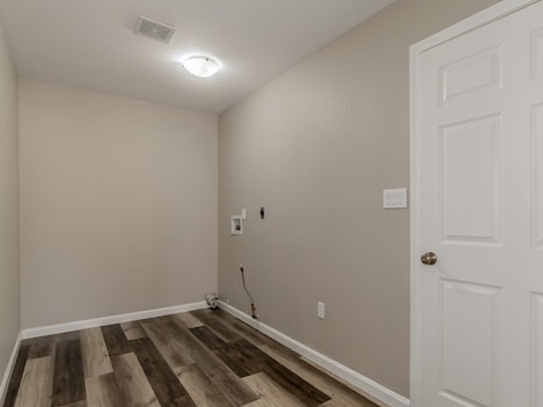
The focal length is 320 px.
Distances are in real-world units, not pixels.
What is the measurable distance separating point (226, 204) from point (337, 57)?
2249 mm

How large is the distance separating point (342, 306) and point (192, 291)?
234cm

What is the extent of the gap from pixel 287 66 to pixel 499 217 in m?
2.18

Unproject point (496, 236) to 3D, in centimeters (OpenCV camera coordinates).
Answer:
(109, 16, 145)

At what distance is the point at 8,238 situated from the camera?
2.58m

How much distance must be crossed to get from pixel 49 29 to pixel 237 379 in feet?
9.35

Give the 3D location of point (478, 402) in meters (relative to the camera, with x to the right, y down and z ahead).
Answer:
(1.04, 1.00, 1.48)

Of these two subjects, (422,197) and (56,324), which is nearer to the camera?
(422,197)

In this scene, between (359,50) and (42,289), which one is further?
(42,289)

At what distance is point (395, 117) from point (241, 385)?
2048 millimetres

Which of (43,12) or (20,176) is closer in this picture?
(43,12)

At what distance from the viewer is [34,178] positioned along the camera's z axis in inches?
131

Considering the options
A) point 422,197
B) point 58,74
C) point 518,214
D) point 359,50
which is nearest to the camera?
point 518,214

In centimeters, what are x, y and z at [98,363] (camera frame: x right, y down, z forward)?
(-135, 127, 261)

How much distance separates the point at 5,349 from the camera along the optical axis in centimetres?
232

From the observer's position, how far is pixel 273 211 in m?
3.12

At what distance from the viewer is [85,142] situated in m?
3.56

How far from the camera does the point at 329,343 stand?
2.37 m

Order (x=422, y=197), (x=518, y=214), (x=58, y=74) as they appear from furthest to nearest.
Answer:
(x=58, y=74)
(x=422, y=197)
(x=518, y=214)

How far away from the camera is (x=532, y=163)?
133 centimetres

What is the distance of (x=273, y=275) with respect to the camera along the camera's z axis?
10.1 feet

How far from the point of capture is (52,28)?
8.10ft

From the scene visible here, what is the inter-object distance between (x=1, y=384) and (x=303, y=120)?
278 cm
